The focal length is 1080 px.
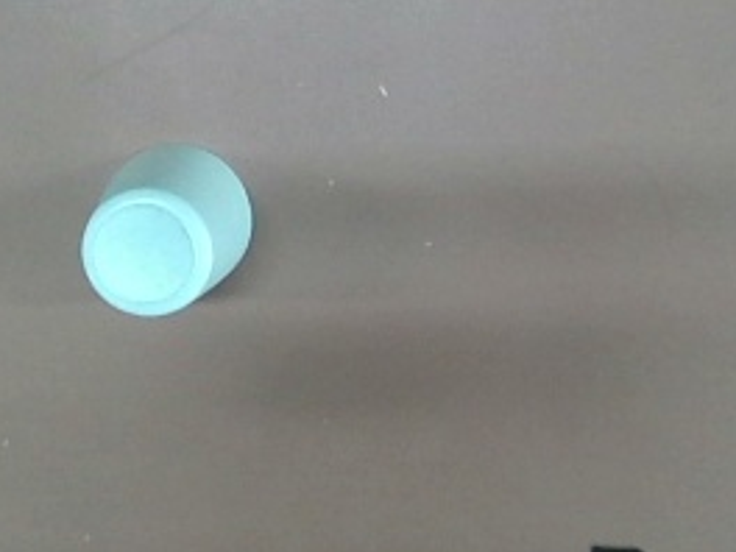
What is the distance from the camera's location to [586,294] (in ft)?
1.805

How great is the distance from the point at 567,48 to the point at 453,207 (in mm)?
96

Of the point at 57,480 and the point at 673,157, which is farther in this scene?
the point at 57,480

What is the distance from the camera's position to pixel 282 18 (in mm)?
517

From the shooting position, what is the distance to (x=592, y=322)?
0.553 metres

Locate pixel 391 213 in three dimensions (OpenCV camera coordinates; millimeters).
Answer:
(12, -32, 541)

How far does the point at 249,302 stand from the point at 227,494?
0.105 meters

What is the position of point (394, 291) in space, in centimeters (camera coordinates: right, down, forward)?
(1.3, 0.7, 55.0)

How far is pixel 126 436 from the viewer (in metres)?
0.570

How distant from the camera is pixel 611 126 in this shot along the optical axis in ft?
1.737

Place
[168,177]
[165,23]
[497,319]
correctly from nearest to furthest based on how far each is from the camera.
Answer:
[168,177] → [165,23] → [497,319]

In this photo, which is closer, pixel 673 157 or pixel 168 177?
pixel 168 177

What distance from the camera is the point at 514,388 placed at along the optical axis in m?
0.562

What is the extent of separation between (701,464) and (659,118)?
182mm

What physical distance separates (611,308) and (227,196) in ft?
0.662

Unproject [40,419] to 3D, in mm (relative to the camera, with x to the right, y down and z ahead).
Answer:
(-171, 74, 568)

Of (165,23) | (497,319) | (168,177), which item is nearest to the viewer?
(168,177)

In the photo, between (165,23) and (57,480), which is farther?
(57,480)

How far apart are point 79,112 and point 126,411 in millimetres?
156

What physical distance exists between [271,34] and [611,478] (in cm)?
28.7

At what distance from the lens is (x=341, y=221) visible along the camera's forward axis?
0.542 meters

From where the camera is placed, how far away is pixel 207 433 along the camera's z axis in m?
0.569

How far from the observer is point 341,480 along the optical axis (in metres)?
0.575
